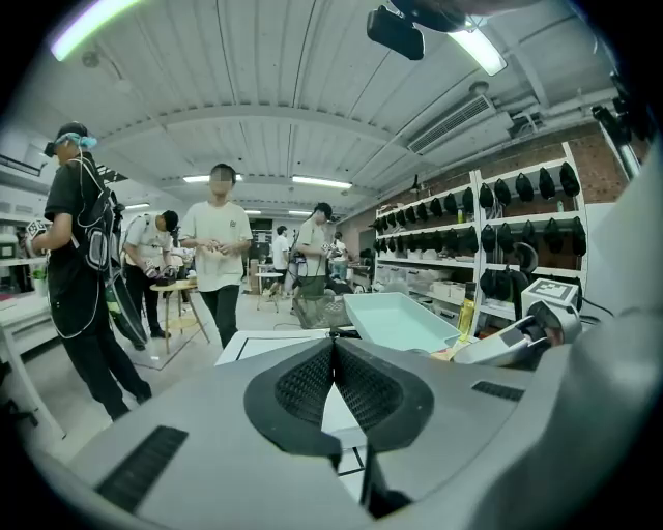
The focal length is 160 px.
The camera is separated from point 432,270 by 1.955 m.
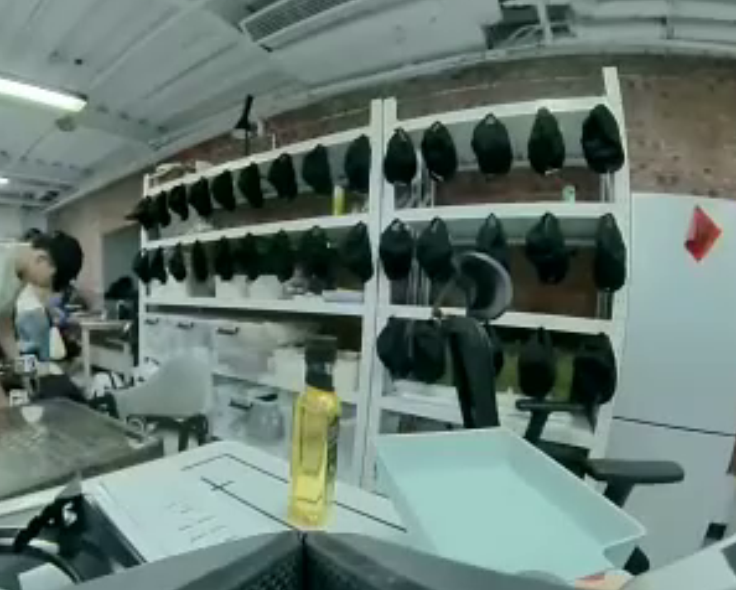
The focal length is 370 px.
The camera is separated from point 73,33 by 1.980 m.
